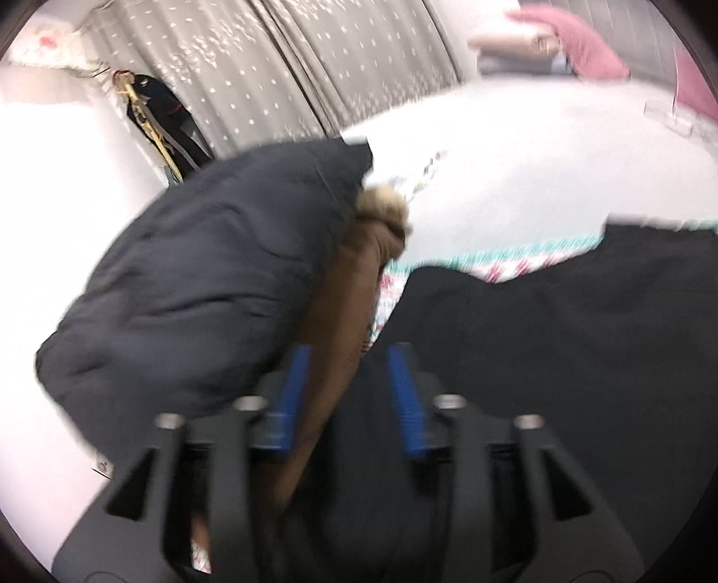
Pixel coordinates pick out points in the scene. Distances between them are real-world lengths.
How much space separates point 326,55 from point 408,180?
1544 mm

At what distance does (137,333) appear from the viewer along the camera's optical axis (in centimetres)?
11.4

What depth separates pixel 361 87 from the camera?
4.857 ft

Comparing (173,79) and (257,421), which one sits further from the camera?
(173,79)

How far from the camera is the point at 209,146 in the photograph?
136.8 centimetres

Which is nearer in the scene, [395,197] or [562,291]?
[562,291]

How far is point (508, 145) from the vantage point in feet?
1.320

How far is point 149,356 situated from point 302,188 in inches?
5.81

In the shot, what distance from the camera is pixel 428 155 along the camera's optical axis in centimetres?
48.7

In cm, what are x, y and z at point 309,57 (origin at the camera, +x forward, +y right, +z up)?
(127.0, -24.2, 140.2)

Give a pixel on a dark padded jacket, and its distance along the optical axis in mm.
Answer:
(215, 287), 133 mm

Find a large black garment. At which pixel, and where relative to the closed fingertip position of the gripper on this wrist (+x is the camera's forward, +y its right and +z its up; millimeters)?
(560, 358), offset (-10, 120, -7)

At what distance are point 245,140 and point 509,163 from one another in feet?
5.049

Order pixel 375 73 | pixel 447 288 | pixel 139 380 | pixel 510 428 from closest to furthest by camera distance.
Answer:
1. pixel 510 428
2. pixel 139 380
3. pixel 447 288
4. pixel 375 73

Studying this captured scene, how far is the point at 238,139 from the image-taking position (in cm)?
140.9

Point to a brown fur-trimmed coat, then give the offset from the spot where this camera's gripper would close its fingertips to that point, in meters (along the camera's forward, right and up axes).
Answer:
(354,287), offset (0.089, 0.004, 0.034)

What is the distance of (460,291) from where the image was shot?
0.183m

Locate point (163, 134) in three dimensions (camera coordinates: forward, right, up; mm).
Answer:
(1149, -1054, 861)

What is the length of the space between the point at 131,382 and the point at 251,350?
0.066 meters

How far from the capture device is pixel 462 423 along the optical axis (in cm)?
6.9
